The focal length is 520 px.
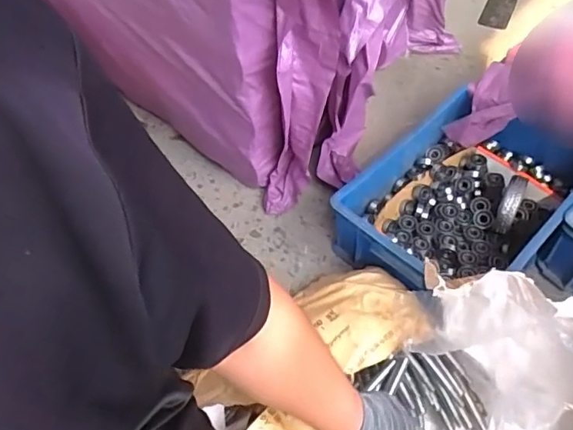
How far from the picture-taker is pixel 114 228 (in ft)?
0.677

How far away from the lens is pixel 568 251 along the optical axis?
0.835 m

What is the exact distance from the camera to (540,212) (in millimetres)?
947

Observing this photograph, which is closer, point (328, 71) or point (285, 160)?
point (328, 71)

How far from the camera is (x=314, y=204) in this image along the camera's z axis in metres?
1.007

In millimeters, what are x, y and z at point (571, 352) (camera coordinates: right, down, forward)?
(337, 163, 610)

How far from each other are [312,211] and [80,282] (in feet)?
2.665

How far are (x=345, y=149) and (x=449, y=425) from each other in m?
0.534

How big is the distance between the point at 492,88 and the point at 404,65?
1.106ft

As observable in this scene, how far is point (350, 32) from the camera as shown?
0.821m

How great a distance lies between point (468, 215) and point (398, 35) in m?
0.459

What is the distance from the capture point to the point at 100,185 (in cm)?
20.1

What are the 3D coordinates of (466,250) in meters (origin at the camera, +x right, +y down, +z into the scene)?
(0.311, 0.061, 0.894)

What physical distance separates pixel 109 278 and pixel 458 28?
53.69 inches

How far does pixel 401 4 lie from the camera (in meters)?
1.122

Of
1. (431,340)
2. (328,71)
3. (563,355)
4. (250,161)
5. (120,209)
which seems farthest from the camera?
(250,161)

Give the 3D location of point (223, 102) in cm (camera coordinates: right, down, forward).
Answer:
(-10.8, -19.3, 90.0)

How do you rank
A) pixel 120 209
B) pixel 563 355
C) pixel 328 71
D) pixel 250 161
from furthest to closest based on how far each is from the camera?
pixel 250 161, pixel 328 71, pixel 563 355, pixel 120 209

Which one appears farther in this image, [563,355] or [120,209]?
[563,355]

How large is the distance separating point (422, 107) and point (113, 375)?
1035mm

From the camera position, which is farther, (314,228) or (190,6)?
(314,228)

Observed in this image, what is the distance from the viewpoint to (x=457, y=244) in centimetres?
90.6

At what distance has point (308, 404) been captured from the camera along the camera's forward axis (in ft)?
1.708
